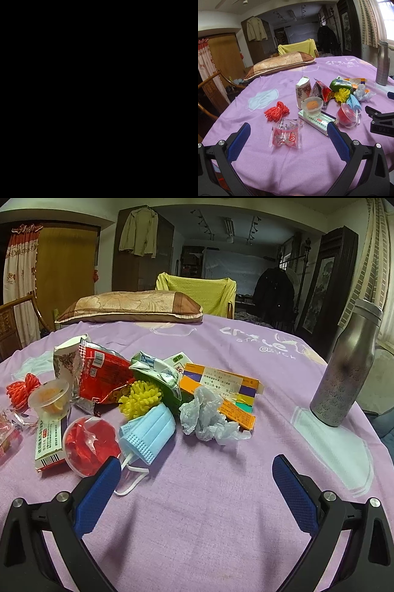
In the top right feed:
Q1. So how far away from us is the jelly cup near (312, 104) in this picture? Don't use digits.
A1. nine inches

Q2. Which is the far one, pixel (346, 66) or pixel (278, 170)?
A2. pixel (346, 66)

Q3. Need depth of the purple tablecloth near (289, 158) from the camera. Don't use digits.
A3. six inches

Q4. So how far away from us is the medicine box near (317, 121) in this picture? Don't use digits.
A4. nine inches

Q5. Report the depth value at the paper cup near (303, 91). Don't use digits.
A5. eleven inches

Q6. What's the front-to-back distance from pixel (334, 96) to pixel (299, 20), relative to the camera? Don't use digits.
A6. one hundred thirty-three inches

Q7. Quick sanity check: pixel (273, 56) more than 60 inches out from the camera? Yes or no?
A7. yes

Q8. Can you tell how far pixel (240, 52) is from the camera? Don't use digits.
A8. eighty-two inches

